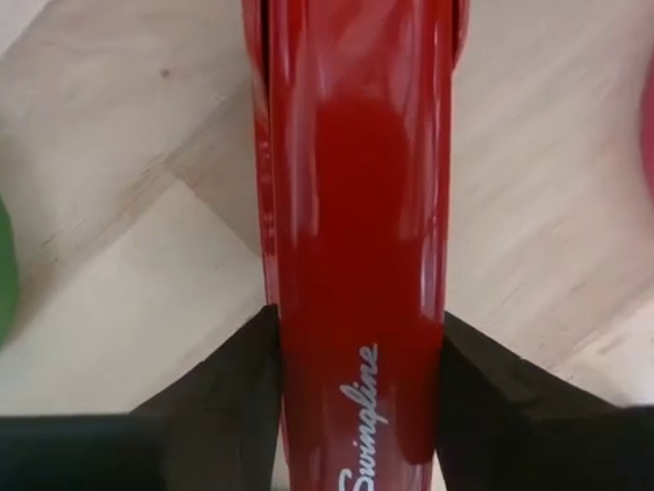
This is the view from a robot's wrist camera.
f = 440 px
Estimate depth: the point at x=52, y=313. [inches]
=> The camera is separated from the point at x=52, y=313 by 5.1 inches.
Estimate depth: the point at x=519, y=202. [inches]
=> The camera is separated from the point at x=519, y=202 by 5.5 inches.
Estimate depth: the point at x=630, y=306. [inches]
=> The camera is separated from the point at x=630, y=306 by 6.1 inches.
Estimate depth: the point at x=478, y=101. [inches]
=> The camera is separated from the point at x=478, y=101 by 5.0 inches.
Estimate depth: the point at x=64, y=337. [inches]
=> The camera is separated from the point at x=64, y=337 by 5.2 inches.
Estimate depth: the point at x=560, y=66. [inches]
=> The camera is separated from the point at x=560, y=66 by 5.0 inches.
